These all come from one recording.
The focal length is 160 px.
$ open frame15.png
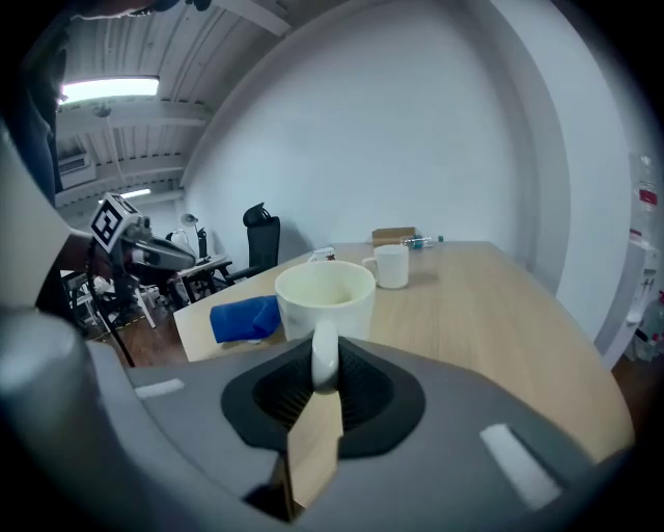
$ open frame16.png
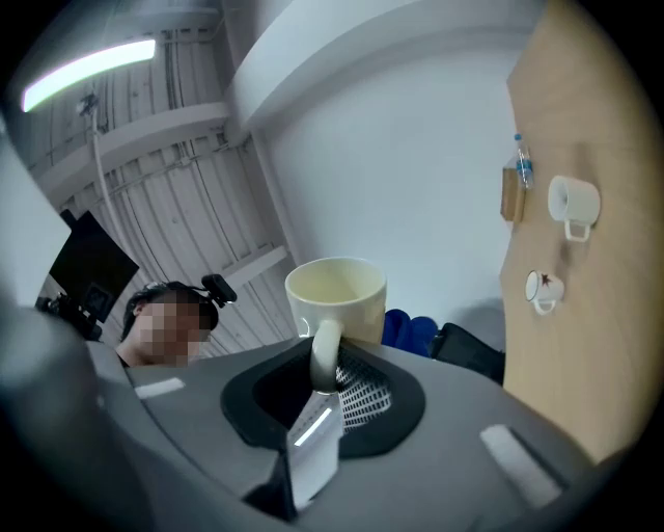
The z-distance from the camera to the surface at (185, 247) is 1.244 metres.
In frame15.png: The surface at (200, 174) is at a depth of 2.095 metres.
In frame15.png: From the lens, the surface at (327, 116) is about 0.819 metres away.
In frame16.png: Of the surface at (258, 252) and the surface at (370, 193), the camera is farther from the surface at (258, 252).
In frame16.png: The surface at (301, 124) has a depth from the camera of 0.933 metres.
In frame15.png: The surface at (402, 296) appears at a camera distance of 0.338 metres.
